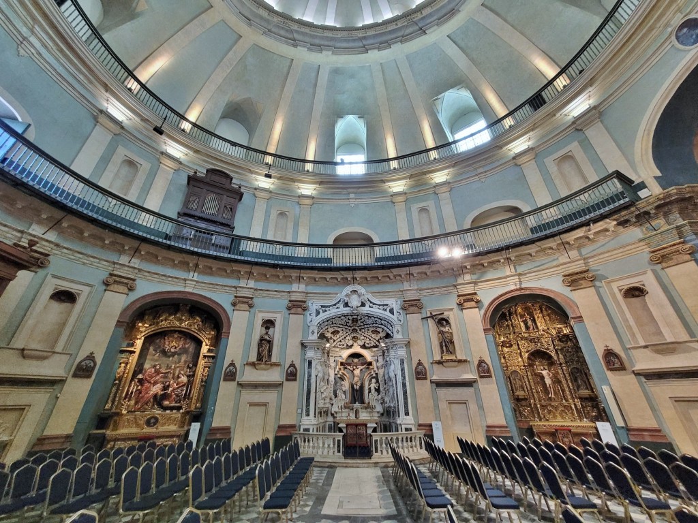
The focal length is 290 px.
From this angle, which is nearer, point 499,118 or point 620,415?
point 620,415

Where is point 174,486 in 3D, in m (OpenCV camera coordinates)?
(-2.81, 3.62, 4.61)

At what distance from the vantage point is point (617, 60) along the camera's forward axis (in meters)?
8.99

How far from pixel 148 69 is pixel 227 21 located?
15.8ft

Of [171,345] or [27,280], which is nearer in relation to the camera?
[27,280]

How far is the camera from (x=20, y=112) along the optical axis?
774 centimetres

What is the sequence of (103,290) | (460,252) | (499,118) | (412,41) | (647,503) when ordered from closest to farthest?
(647,503)
(103,290)
(460,252)
(499,118)
(412,41)

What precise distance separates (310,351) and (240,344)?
7.80 ft

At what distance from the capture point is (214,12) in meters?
13.7

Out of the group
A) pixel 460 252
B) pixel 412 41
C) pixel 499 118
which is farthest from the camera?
pixel 412 41

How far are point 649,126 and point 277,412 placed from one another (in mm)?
13875

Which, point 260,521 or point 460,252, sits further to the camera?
point 460,252

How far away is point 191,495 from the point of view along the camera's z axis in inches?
153

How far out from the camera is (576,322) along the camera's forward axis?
328 inches

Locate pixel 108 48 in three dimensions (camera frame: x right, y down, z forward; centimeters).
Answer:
(-868, -770, 1037)

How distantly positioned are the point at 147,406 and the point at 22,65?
10211mm

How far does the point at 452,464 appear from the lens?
16.7ft

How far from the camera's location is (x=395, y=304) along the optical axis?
10.7m

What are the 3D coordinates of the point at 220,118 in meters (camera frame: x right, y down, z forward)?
(-6.80, -7.56, 15.19)

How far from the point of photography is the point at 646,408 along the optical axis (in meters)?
6.77

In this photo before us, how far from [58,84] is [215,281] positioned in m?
7.48

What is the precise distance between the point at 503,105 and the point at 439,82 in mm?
3946

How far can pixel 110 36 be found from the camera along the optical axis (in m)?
11.3
